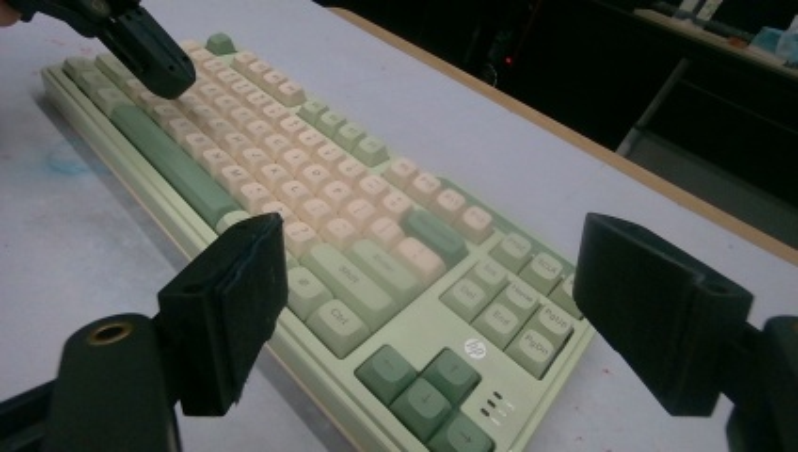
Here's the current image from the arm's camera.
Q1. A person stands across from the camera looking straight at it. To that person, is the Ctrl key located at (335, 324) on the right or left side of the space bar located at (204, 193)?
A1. left

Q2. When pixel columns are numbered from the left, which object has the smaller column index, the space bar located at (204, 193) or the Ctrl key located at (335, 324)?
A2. the space bar

